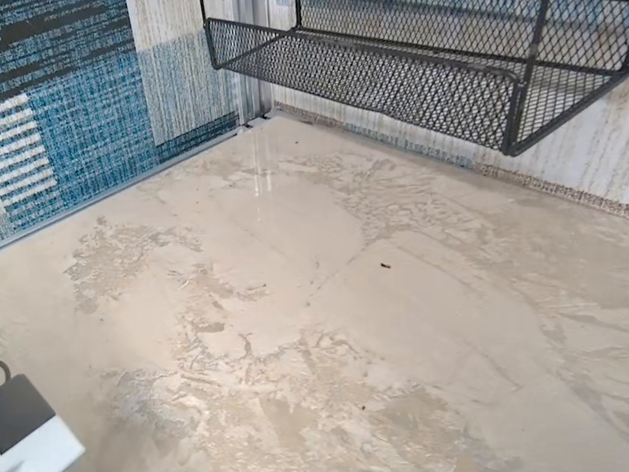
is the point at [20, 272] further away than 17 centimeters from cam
yep

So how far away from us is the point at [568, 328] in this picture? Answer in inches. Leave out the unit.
12.9

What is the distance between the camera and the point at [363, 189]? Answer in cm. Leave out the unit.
46.8

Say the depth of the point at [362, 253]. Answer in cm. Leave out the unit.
39.1

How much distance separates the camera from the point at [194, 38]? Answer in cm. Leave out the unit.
60.9

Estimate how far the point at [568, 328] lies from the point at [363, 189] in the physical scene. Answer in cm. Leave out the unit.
19.7

